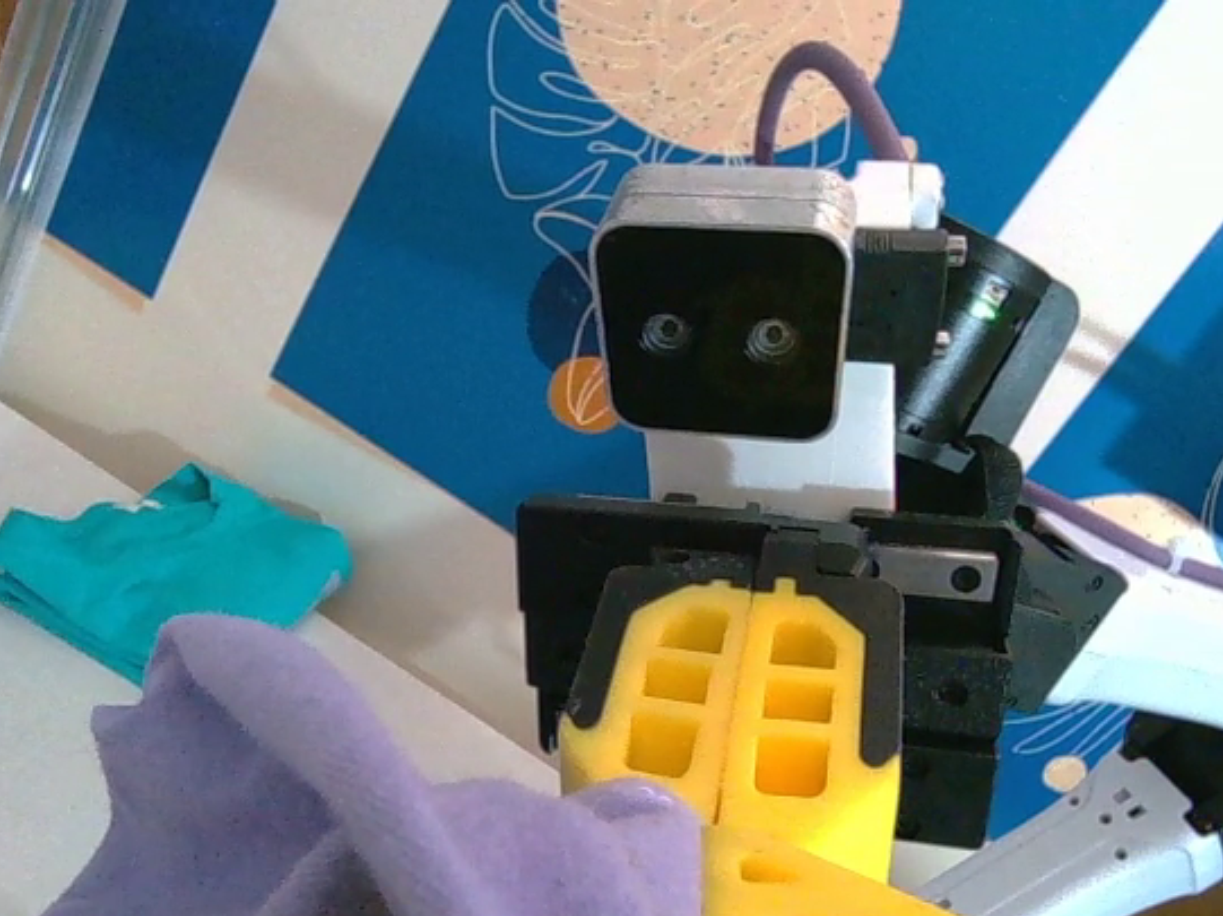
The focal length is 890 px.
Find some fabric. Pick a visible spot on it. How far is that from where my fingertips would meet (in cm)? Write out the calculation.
Where the fingertips would meet: at (698, 872), depth: about 9.4 cm
Fabric: at (98, 577), depth: about 54.1 cm
Forward = object depth - fingertip depth = 54.1 - 9.4 = 44.7 cm
Right of the fingertips: about -36.2 cm
Down from the fingertips: about -1.2 cm
Total distance = sqrt(forward^2 + right^2 + down^2) = sqrt(44.7^2 + (-36.2)^2 + (-1.2)^2) = 57.5 cm
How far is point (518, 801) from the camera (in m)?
0.07
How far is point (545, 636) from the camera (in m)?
0.18
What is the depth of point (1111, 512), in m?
0.67
